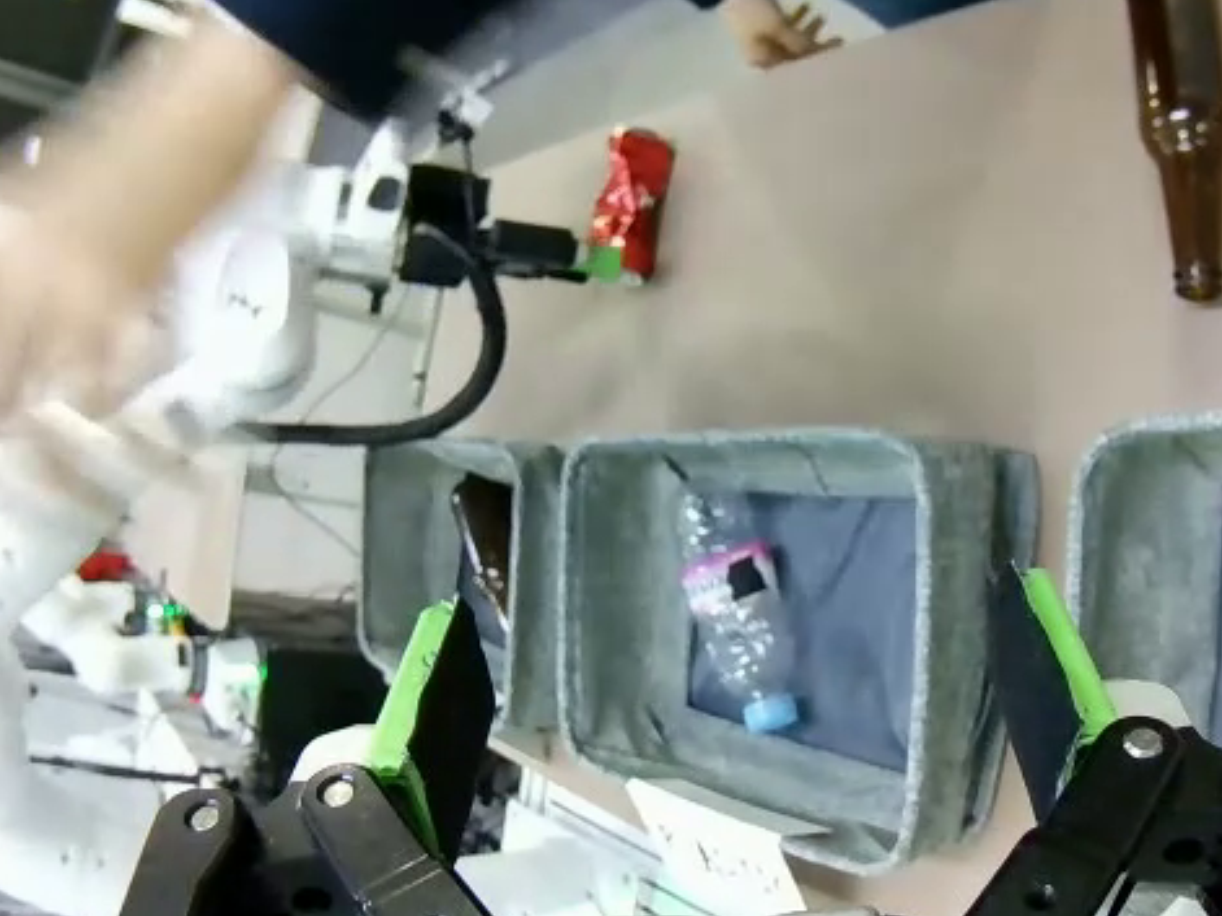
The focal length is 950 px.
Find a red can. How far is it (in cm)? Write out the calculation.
Position in the image: (634, 195)
Edges: (599, 199), (663, 210)
Span in the image = sqrt((663 - 599)^2 + (210 - 199)^2) = 65 px
True span ≈ 5.4 cm
Distance = focal length * true span / span in the image = 950 * 5.4 / 65 = 78.9 cm
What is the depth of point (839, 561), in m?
0.575
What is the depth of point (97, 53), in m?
3.808
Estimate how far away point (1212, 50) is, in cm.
42.0
